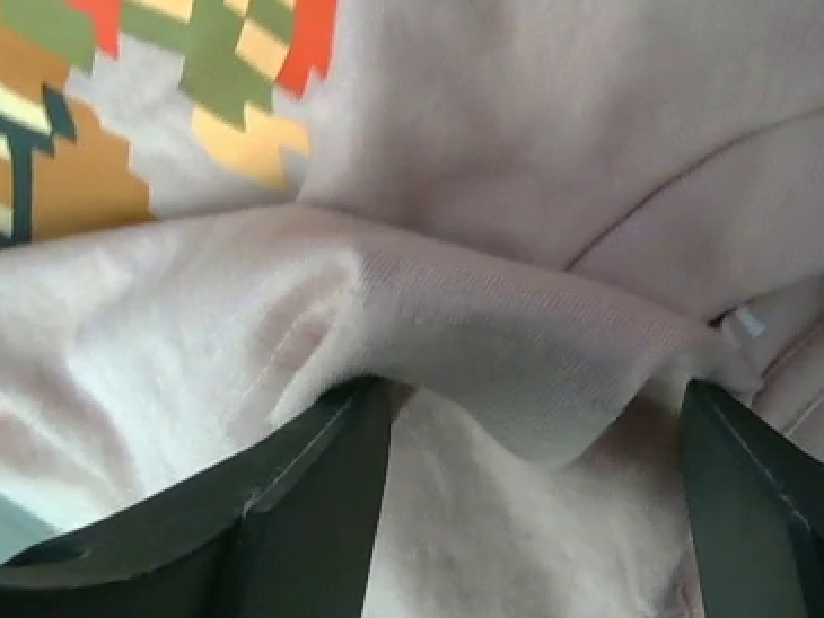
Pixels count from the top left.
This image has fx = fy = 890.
Operator: How far sideways must you move the gripper to be aligned with the fabric at (269, 77)?
A: 5 cm left B: 5 cm right
Robot: A
Operator: How far ahead of the fingertips, along the approach axis, is the fabric at (269, 77)?
Robot: 5 cm
